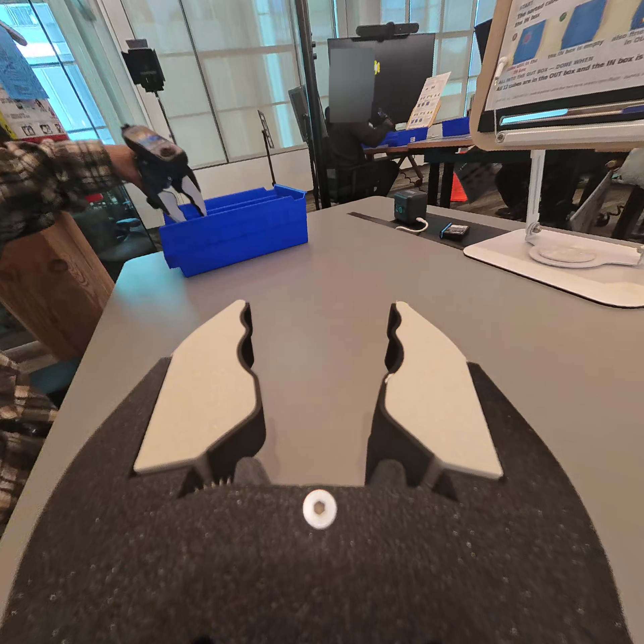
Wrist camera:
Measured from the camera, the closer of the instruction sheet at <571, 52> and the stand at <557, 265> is the instruction sheet.
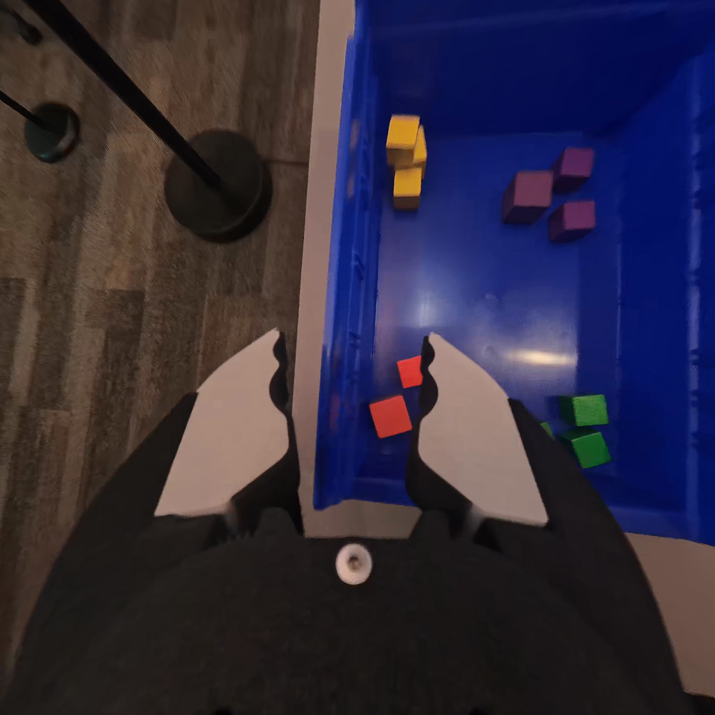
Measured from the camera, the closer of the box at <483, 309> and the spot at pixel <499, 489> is the spot at pixel <499, 489>.
